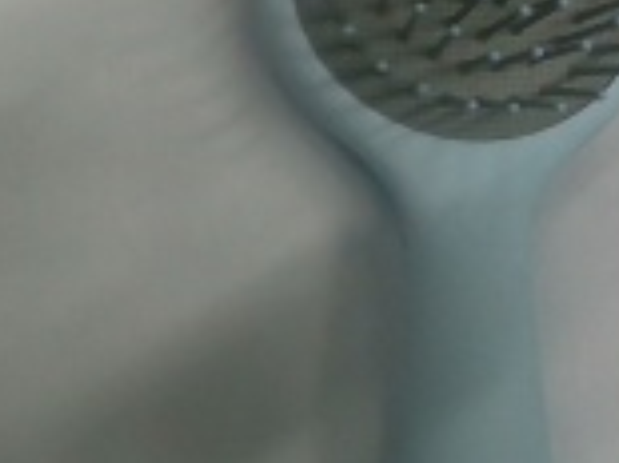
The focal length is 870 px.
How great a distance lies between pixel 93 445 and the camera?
15.5 centimetres

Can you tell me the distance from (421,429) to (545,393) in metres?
0.031

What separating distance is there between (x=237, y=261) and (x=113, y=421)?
0.036 metres

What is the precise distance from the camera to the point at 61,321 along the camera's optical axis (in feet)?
0.517

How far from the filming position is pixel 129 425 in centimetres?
15.6

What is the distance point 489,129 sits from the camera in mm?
152

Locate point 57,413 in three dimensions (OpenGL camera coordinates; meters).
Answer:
(-0.046, -0.033, -0.155)

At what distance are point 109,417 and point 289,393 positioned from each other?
0.033 meters

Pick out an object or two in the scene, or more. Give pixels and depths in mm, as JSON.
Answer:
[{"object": "handle", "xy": [461, 381], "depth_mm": 146}]

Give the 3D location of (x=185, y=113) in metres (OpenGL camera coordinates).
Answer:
(-0.024, 0.023, -0.165)

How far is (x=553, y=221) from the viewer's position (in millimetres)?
169

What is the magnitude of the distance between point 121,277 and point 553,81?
0.277 feet

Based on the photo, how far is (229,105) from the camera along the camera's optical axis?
6.53 inches

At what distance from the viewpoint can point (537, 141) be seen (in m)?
0.154

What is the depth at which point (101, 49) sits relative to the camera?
165 millimetres
